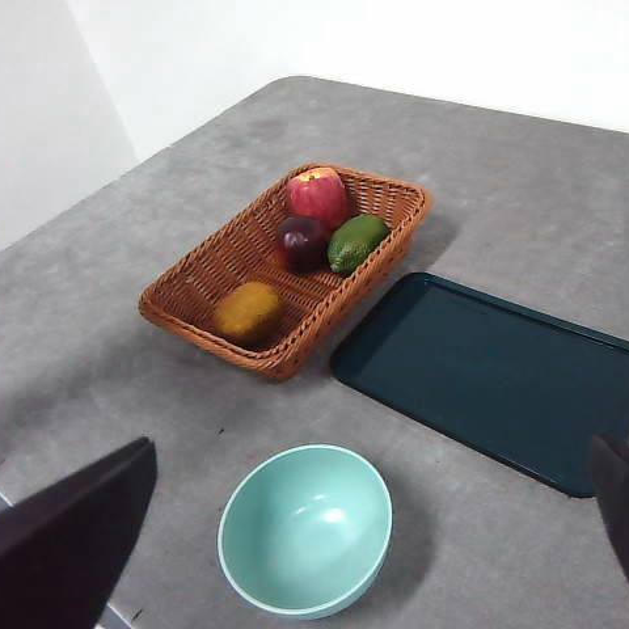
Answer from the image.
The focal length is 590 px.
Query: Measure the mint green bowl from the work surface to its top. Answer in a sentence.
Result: It's 5 cm tall.
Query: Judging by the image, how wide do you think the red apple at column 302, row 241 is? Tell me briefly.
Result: The red apple at column 302, row 241: about 5 cm.
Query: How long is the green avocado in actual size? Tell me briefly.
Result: close to 7 cm
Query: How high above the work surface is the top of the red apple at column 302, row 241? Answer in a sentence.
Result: It reaches 7 cm.
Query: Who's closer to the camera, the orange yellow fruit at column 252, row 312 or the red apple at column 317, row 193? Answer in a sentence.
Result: I'd say the orange yellow fruit.
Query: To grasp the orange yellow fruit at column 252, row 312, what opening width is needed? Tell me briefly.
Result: Something like 6 cm.
